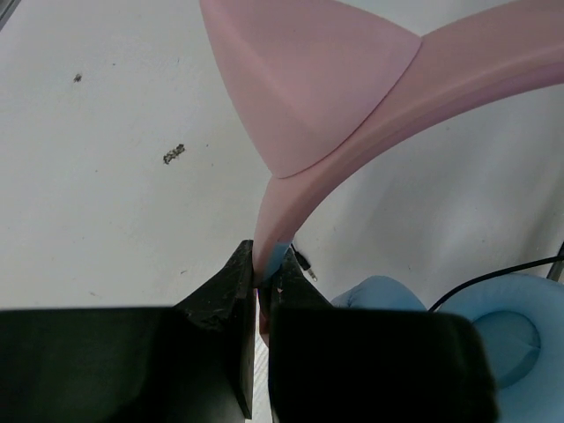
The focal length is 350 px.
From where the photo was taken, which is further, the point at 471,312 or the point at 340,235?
the point at 340,235

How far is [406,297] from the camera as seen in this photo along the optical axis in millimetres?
187

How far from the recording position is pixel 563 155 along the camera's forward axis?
0.328 m

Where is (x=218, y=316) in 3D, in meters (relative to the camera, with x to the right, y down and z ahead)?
(-0.014, 0.022, 0.074)

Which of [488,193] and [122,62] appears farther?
[122,62]

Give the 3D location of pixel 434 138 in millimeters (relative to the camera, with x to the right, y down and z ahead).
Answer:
(154, -77, 348)

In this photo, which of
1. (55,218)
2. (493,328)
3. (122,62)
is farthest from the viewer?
(122,62)

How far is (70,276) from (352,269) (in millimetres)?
302

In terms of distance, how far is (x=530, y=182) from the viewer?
32.8 centimetres

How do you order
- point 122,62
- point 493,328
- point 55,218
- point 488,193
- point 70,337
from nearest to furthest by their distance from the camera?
point 70,337, point 493,328, point 488,193, point 55,218, point 122,62

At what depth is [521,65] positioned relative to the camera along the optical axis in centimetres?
7.4

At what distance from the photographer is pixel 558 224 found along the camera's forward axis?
1.043 feet

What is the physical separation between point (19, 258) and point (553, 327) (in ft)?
1.576

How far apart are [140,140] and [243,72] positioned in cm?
33.8

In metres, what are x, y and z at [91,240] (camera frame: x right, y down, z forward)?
(-0.210, 0.028, 0.379)

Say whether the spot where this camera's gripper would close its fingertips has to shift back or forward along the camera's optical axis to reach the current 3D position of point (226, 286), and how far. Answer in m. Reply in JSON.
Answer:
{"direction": "back", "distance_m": 0.052}

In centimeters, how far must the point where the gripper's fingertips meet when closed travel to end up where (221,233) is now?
21.8

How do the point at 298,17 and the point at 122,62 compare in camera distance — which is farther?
the point at 122,62

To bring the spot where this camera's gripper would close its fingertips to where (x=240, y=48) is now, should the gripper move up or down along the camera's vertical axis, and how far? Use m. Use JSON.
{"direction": "up", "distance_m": 0.061}

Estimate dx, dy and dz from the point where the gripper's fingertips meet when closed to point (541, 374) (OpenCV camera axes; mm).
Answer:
(123, 55, 5)

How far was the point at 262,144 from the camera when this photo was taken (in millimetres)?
105

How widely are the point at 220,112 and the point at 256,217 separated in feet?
0.416

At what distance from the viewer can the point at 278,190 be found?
106mm

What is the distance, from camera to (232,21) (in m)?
0.090

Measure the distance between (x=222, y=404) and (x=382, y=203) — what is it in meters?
0.304

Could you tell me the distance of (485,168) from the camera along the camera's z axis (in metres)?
0.336

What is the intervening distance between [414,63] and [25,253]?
450mm
